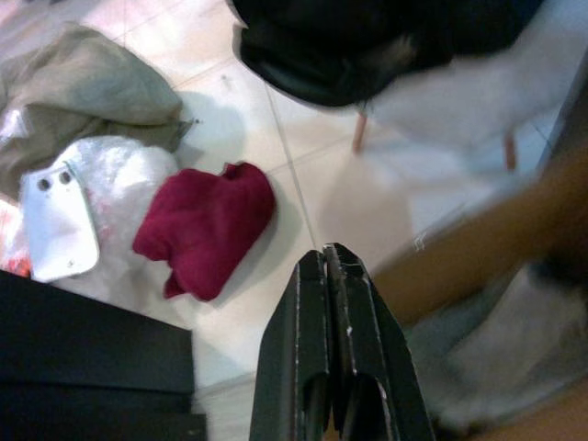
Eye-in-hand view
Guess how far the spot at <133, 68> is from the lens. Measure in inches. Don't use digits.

Thirty-eight inches.

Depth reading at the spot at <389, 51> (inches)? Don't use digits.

Seventeen inches.

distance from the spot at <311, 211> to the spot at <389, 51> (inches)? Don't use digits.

Twenty inches.

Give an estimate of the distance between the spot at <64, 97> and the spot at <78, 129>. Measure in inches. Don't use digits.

Three inches.

